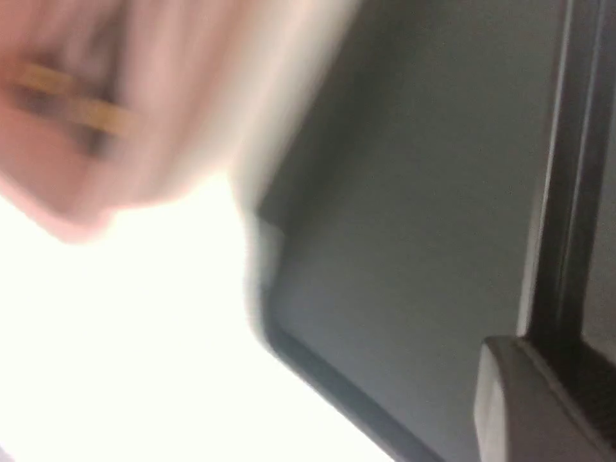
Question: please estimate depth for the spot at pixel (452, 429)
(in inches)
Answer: Looks like 12.2 inches.

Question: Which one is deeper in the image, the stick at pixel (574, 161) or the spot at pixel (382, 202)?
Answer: The spot at pixel (382, 202), by depth.

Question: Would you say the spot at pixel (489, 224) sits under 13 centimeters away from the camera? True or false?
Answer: false

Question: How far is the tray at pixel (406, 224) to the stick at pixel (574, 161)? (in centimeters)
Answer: It comes to 22.7 centimeters.

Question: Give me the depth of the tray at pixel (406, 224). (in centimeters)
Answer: Around 33.2 centimeters.

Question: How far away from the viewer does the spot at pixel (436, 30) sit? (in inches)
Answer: It's roughly 13.2 inches from the lens.

